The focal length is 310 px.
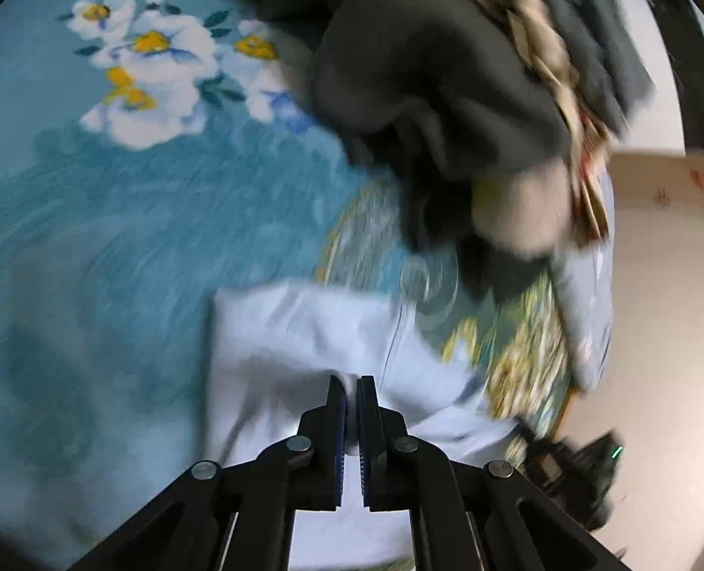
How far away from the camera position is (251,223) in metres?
0.153

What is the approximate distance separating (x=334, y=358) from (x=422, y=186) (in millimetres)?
142

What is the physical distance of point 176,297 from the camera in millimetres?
133

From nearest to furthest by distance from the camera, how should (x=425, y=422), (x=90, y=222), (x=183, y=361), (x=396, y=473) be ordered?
(x=396, y=473) → (x=90, y=222) → (x=183, y=361) → (x=425, y=422)

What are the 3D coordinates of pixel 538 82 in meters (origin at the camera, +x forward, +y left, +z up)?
(0.126, -0.111, 0.122)

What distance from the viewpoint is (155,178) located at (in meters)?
0.120

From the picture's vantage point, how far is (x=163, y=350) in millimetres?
129

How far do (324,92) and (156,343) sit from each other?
0.172 meters

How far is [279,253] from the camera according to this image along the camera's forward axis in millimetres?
164

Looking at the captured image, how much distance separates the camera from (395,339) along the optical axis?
21.9 cm

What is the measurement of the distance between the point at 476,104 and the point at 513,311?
0.313m

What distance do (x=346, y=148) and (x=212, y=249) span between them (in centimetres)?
10.5

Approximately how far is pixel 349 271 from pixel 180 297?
10.2cm

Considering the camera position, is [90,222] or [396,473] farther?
[90,222]

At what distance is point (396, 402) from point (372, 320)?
0.071 meters

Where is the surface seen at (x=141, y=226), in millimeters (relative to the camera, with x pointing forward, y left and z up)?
(119, 100, 29)

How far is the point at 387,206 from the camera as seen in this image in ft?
0.684

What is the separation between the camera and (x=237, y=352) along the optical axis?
0.502 ft

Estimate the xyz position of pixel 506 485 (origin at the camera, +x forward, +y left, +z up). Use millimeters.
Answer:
(54, -37, -47)

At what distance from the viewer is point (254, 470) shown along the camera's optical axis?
0.062m

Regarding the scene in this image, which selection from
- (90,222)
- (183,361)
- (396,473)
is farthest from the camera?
(183,361)

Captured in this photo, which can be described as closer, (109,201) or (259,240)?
(109,201)

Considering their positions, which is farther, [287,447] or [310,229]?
[310,229]
